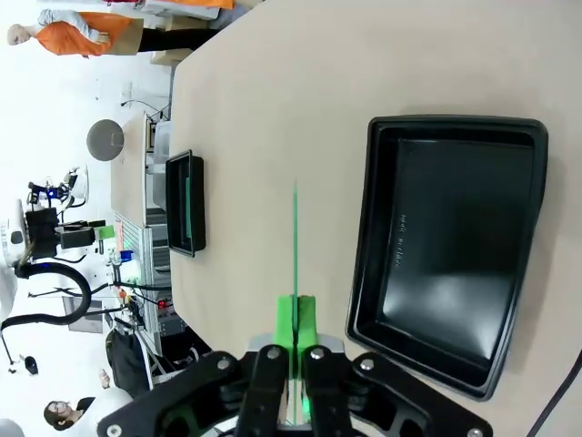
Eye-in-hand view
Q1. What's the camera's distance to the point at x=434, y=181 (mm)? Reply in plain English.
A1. Looks like 237 millimetres.

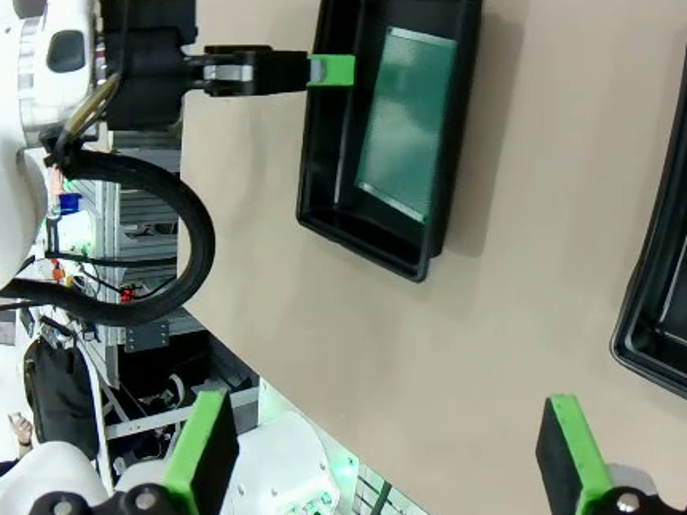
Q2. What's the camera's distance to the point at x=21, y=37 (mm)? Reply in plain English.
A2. Looks like 291 millimetres.

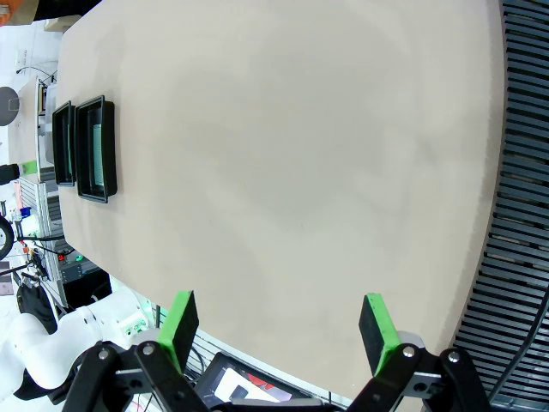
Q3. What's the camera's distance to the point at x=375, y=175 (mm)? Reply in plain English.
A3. Looks like 261 millimetres.

